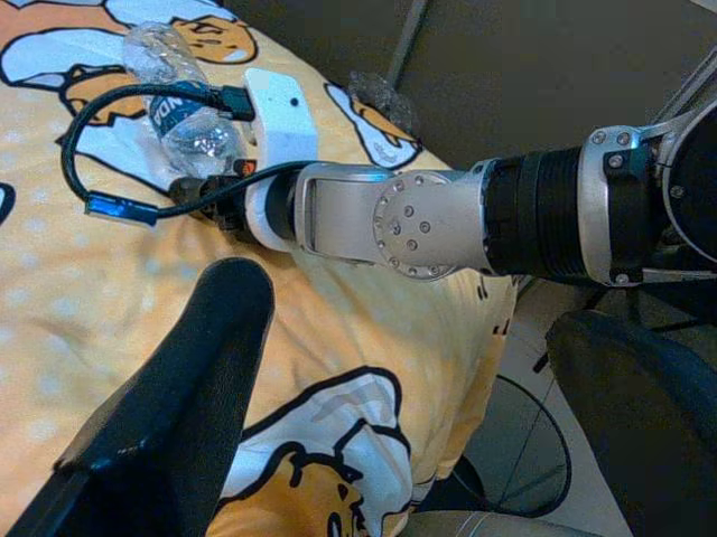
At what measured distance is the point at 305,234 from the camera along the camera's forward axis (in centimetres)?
28.0

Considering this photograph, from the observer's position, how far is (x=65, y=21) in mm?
465

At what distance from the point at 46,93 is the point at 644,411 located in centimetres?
46.8

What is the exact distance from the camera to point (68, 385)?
0.761ft

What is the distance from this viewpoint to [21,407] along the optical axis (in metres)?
0.215

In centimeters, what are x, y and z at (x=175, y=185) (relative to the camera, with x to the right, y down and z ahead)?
(-14.4, -6.5, 34.6)

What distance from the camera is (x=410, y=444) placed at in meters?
0.340

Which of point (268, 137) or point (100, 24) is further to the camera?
point (100, 24)

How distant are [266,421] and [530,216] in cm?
18.4

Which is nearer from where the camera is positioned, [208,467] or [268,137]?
[208,467]

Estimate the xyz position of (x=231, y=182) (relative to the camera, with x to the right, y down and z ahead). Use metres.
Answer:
(-0.083, -0.055, 0.286)

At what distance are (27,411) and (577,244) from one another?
0.262 metres

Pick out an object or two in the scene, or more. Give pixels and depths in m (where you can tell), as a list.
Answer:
- dark chair [640, 413]: 0.078 m
- bottle [177, 103]

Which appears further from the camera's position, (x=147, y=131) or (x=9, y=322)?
(x=147, y=131)

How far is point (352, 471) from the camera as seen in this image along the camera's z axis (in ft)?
0.931

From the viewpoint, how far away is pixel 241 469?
234 mm

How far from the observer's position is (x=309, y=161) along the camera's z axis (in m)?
0.289

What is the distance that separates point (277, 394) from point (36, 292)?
0.151m
